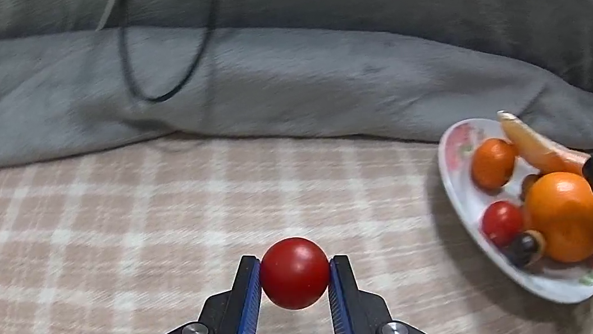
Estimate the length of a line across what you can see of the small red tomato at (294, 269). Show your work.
Real size ≈ 2.6 cm
Endpoints: (294, 237), (294, 309)
Size in the image = 309 − 237 = 72 px
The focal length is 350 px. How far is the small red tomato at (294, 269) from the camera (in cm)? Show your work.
Distance from the camera = focal length × real size / size in the image = 350 × 2.6 / 72 = 12.6 cm
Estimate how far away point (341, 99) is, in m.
0.26
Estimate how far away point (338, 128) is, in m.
0.27
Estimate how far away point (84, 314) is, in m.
0.15
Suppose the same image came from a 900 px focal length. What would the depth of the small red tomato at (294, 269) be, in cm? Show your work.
Distance from the camera = focal length × real size / size in the image = 900 × 2.6 / 72 = 32.5 cm
